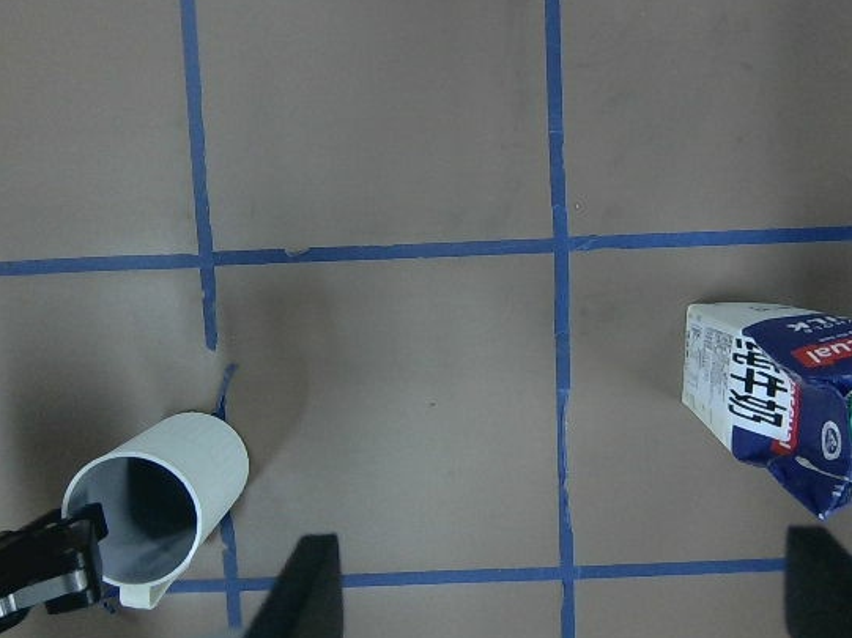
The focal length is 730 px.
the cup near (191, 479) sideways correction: left by 0.20 metres
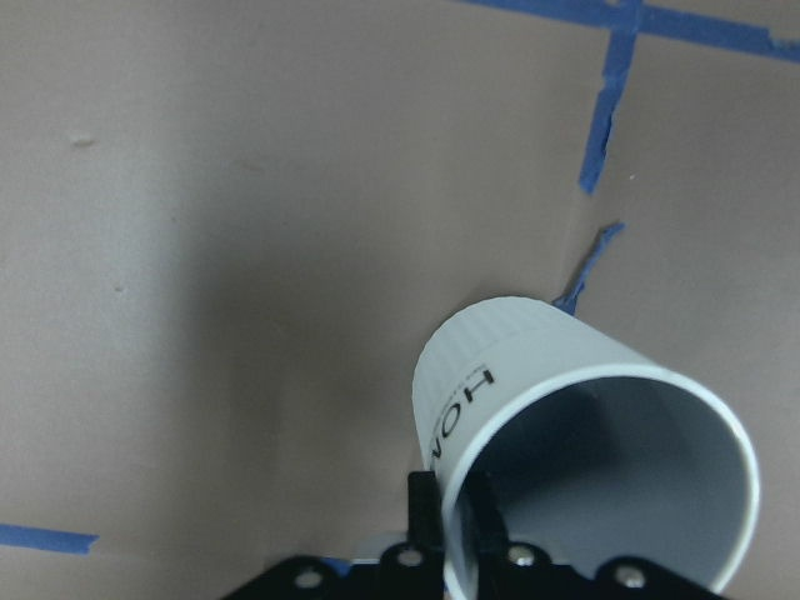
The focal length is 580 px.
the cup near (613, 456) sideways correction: right by 0.06 metres
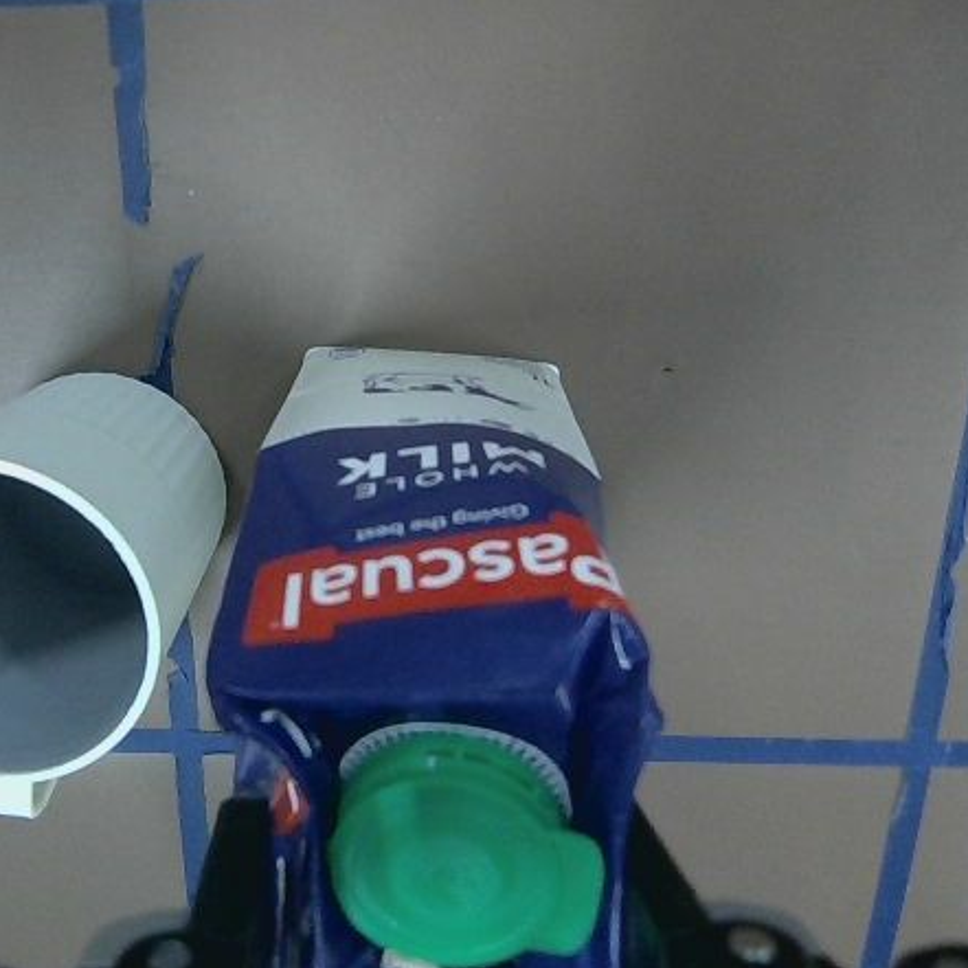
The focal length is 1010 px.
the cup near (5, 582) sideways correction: left by 0.12 metres
